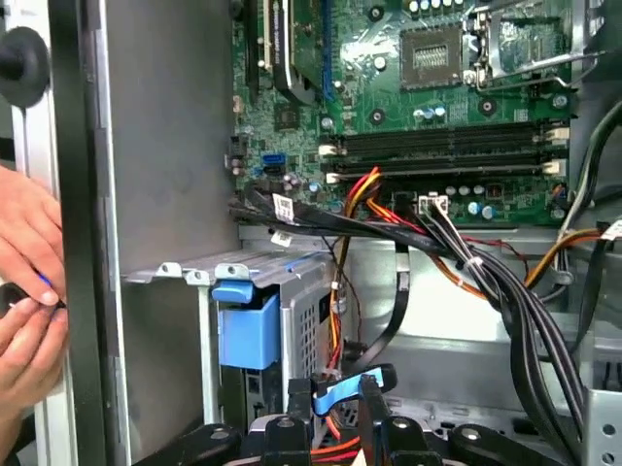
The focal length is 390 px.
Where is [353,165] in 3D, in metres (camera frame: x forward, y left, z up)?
(0.282, -0.032, 0.052)

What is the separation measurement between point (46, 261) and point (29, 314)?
53 millimetres

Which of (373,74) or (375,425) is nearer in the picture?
(375,425)

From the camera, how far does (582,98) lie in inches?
9.73

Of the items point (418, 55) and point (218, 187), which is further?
point (218, 187)

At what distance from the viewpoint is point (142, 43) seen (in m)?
0.22

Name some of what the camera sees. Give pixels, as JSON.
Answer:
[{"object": "blue wire", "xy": [340, 393]}]

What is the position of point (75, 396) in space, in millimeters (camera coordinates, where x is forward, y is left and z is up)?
(185, 113, -77)

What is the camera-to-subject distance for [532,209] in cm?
25.5

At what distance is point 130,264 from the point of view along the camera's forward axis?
0.21m

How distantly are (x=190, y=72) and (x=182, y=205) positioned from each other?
0.09 meters

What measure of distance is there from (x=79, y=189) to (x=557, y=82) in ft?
0.93

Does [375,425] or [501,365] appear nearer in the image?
[375,425]

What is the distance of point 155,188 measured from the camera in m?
0.24

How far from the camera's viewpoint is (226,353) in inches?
6.88

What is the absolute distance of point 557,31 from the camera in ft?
0.79

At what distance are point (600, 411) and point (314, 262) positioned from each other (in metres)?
0.15

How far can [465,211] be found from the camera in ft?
0.86
